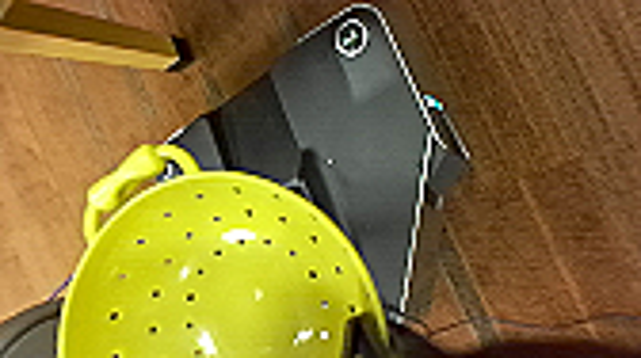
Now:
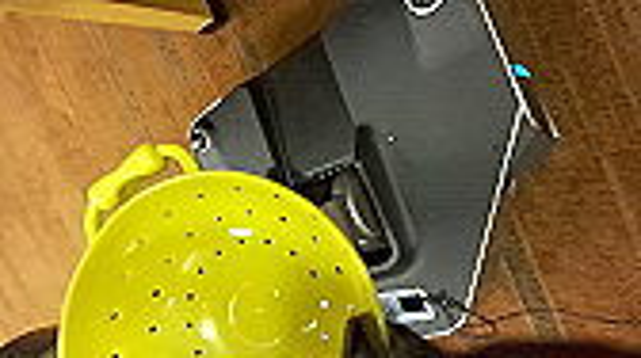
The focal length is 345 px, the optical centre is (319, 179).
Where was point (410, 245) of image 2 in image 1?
hidden
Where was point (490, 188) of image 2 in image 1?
[411, 203]
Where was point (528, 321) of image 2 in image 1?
[471, 331]
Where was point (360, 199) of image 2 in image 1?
hidden
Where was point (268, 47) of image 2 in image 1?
[230, 85]
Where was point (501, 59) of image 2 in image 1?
[413, 92]
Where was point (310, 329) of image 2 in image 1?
moved
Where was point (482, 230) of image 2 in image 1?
[410, 240]
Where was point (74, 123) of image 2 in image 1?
[39, 157]
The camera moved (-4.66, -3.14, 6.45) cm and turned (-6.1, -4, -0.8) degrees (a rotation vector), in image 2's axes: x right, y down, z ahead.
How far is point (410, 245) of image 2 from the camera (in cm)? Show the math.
Same point in image 1: hidden, so can't triangulate
Depth ≈ 51.7 cm
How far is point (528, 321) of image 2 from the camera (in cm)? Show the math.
Same point in image 1: (471, 331)
Lens distortion: small
Without the rotation = (471, 331) rotated by (6.1, 4, 0.8) degrees = (492, 295)
Shift in x = 492 - 528 = -36 px
Pixels from centre = 492 - 319 = 173 px
Depth = (focal length × move right - pixels from centre × move ahead) / shift = (345 × (-4.66) - 173 × 6.45) / (-36) = (-1607.7 - 1115.85) / (-36) = -2723.55 / (-36) = 75.7 cm
